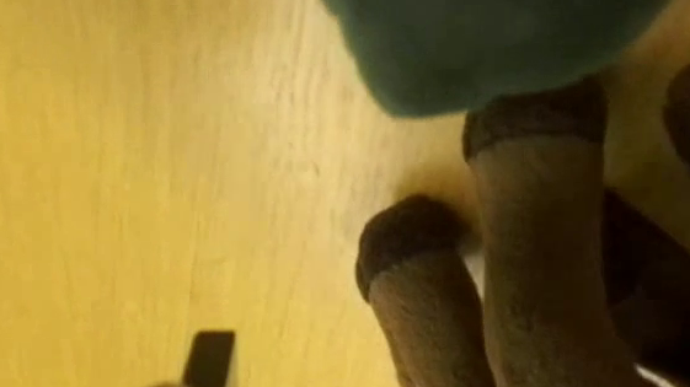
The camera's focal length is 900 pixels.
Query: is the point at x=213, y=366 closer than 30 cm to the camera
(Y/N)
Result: Y
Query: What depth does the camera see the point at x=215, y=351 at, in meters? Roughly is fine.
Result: ~0.14 m
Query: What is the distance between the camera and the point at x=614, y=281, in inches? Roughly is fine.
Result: ~8 in
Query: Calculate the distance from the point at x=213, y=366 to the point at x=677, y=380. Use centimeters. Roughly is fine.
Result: ~12 cm
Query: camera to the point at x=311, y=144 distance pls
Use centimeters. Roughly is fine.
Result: ~25 cm
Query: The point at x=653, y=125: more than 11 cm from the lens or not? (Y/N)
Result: Y
